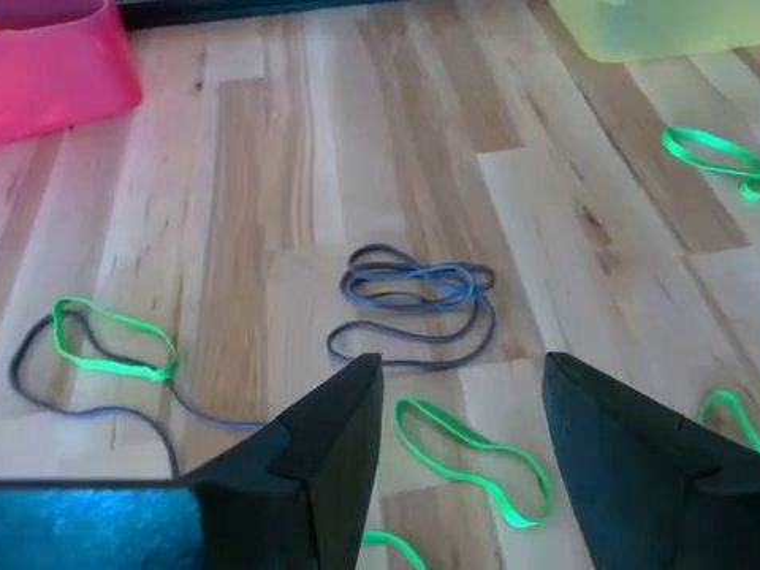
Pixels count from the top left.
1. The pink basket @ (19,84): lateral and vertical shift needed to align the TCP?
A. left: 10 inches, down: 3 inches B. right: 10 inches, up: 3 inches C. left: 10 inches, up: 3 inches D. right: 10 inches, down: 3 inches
C.
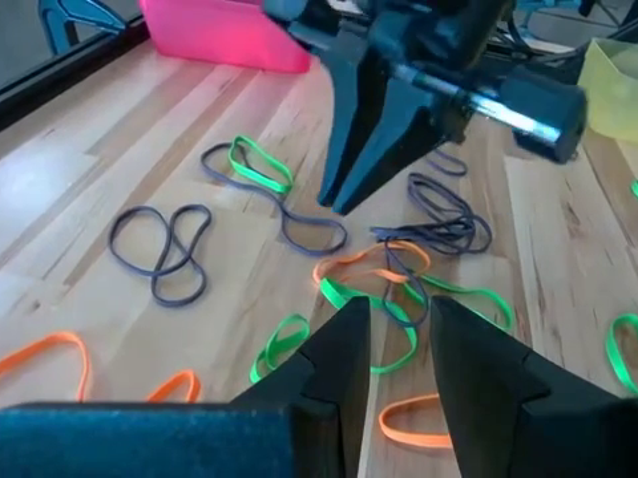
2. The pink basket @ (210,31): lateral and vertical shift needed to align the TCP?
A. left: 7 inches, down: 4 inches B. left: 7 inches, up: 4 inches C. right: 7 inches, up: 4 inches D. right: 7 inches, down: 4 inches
B.
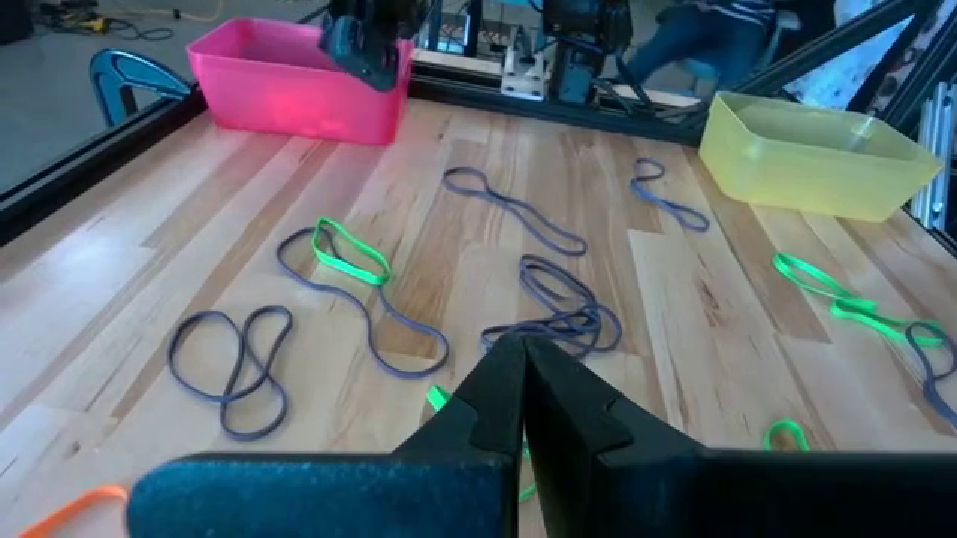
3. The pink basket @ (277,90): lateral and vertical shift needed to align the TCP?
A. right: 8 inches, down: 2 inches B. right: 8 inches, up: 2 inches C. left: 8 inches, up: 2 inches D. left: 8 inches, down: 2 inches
C.
